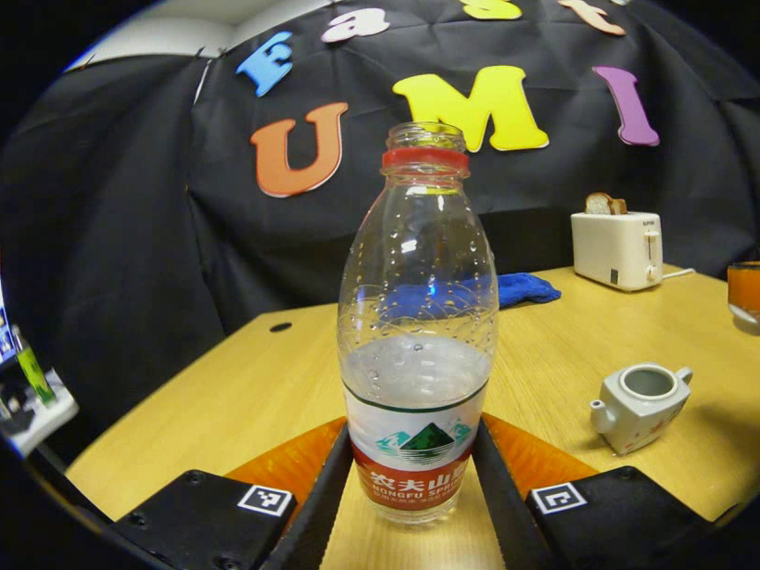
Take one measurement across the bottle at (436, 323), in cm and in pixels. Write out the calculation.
True span ≈ 5.6 cm
Opposite edges: (337, 323), (497, 323)
Apparent span = 497 - 337 = 160 px
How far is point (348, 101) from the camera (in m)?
0.593
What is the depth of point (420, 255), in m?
0.090
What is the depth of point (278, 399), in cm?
31.1
